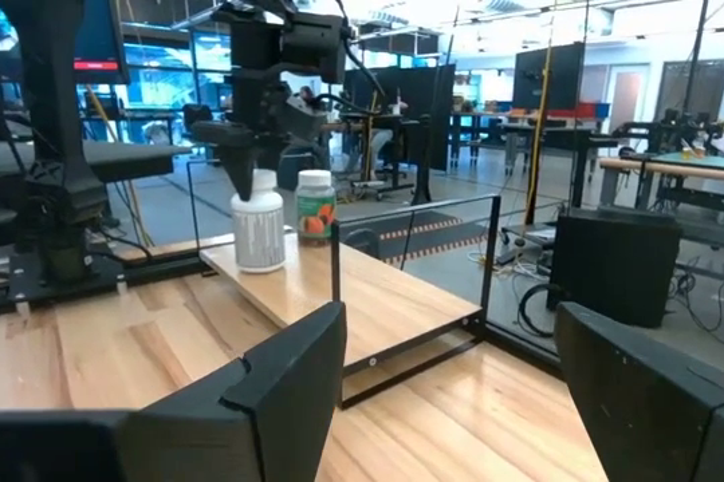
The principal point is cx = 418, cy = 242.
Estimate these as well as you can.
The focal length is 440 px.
quick one: x, y, z of the small white bottle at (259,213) from the camera in cm? axes x right, y up, z backward. Answer: (-19.9, 3.9, -55.7)
